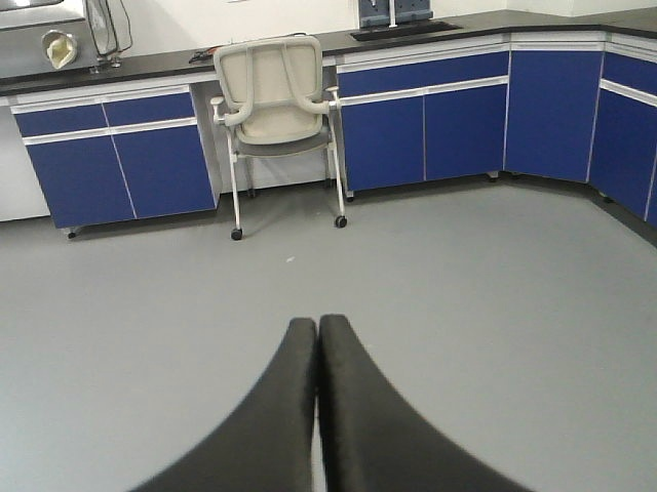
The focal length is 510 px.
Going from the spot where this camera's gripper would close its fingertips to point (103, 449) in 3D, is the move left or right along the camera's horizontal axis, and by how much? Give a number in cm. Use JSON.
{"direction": "left", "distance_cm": 54.6}

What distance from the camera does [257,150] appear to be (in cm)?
223.7

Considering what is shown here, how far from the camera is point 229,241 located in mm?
2305

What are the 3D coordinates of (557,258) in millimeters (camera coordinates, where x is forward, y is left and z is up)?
(1875, -882, -138)

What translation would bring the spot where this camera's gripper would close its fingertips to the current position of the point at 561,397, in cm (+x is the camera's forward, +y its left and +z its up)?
(118.0, -61.8, -41.8)

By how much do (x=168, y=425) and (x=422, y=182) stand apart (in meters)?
1.776

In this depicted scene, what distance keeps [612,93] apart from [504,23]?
0.603 metres

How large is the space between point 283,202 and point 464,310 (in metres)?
1.243

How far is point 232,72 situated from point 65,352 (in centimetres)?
119.9

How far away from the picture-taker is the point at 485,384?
1360 mm

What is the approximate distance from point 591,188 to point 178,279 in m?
1.906

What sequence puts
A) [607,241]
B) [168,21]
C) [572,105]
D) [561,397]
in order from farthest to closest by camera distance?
[168,21]
[572,105]
[607,241]
[561,397]

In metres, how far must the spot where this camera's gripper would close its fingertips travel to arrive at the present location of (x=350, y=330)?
0.018

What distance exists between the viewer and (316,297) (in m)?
1.814

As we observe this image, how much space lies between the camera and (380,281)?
186.9 centimetres

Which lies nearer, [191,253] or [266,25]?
[191,253]

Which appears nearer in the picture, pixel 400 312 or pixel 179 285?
pixel 400 312

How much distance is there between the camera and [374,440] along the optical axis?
69mm

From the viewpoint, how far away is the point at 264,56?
1989 millimetres

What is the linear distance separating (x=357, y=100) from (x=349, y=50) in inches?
8.77

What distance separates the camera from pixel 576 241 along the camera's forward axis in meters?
1.966

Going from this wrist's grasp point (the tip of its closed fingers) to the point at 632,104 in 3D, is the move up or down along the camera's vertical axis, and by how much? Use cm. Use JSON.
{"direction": "up", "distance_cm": 47.2}

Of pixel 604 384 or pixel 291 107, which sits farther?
pixel 291 107

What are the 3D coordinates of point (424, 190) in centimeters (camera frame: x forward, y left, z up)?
(258.9, -54.5, 16.1)

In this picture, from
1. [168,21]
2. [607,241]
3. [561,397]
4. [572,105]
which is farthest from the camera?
[168,21]

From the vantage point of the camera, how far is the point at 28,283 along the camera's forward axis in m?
2.150

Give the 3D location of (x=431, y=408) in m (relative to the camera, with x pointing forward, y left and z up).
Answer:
(1.309, -0.293, -0.481)
